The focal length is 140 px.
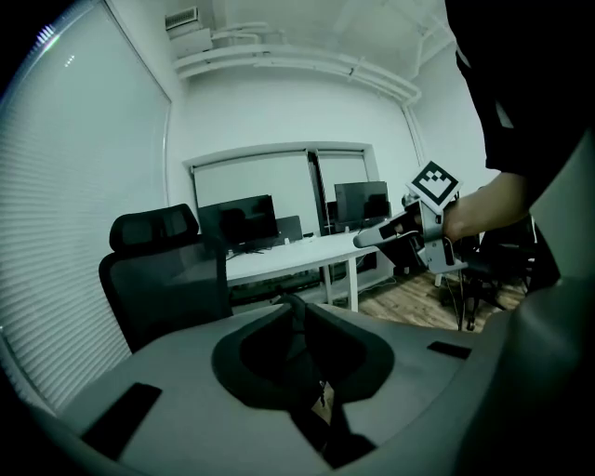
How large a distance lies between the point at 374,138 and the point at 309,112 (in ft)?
3.15

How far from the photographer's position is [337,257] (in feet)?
2.78

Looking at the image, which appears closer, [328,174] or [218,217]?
[218,217]

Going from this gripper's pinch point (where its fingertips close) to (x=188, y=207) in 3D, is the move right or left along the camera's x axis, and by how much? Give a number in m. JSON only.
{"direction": "left", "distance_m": 0.472}

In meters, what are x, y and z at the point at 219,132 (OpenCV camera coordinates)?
(-0.838, -1.097, 1.183)

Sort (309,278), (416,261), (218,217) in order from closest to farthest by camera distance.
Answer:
(416,261), (218,217), (309,278)

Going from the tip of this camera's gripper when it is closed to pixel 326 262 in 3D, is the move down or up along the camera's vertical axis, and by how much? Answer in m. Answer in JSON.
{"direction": "down", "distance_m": 0.113}

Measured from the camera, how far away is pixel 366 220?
4.551 ft

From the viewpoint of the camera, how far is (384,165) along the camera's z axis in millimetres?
1660

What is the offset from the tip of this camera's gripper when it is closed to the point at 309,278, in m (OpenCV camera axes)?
(0.152, 0.613, 2.017)

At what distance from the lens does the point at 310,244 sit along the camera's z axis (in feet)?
4.04

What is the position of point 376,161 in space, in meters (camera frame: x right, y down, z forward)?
(1.051, -1.001, 1.627)

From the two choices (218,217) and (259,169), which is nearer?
(218,217)

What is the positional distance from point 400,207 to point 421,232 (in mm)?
2091

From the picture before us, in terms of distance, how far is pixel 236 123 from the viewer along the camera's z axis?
1.21 meters

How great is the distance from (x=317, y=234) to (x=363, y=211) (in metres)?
0.60

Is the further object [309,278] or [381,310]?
[309,278]

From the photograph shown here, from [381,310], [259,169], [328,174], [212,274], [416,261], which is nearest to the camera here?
[416,261]

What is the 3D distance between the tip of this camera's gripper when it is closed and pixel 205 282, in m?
0.57

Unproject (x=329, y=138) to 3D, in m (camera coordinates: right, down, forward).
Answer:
(0.363, -1.144, 1.458)

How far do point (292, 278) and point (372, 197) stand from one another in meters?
1.64

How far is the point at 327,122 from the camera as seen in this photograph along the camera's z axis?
1.43 m

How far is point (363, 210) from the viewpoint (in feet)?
4.44

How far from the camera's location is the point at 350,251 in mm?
863

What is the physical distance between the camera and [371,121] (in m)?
1.56

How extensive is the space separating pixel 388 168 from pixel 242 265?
2141 mm

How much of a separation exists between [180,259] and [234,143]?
1315 mm
